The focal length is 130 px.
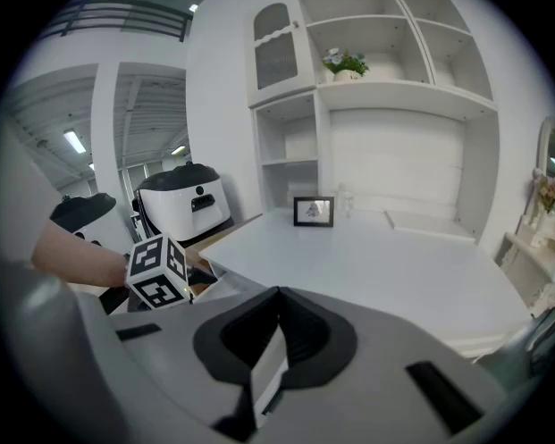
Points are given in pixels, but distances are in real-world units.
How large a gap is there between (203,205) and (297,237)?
2.032 ft

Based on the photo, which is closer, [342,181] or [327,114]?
[327,114]

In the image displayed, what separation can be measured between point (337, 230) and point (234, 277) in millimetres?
430

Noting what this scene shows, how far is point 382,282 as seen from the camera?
0.221m

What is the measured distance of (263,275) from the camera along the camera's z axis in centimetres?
29.4

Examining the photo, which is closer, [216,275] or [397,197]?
[216,275]

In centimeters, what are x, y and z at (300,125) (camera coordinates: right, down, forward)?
(12.1, -51.9, 62.2)

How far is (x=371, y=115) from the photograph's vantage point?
43.8 cm

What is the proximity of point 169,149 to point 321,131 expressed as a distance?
237.23 inches

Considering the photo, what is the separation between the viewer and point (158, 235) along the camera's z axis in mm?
164

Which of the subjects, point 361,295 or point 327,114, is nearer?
point 361,295

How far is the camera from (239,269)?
31.8 centimetres

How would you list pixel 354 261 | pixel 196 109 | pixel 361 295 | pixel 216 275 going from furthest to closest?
pixel 196 109 → pixel 216 275 → pixel 354 261 → pixel 361 295

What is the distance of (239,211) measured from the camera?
113.4 cm

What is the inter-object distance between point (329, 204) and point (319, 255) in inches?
8.49

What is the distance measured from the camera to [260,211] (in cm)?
100.7

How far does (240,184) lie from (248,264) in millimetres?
814

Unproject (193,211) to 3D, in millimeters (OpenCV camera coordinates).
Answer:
(-485, -61, 707)

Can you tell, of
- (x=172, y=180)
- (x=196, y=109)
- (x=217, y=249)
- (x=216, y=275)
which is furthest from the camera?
(x=196, y=109)

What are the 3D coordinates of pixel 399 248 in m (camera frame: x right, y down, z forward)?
(0.351, 0.079, 0.303)

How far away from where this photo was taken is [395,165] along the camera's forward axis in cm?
46.7

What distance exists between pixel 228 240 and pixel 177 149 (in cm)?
565.2

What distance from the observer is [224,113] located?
0.820m
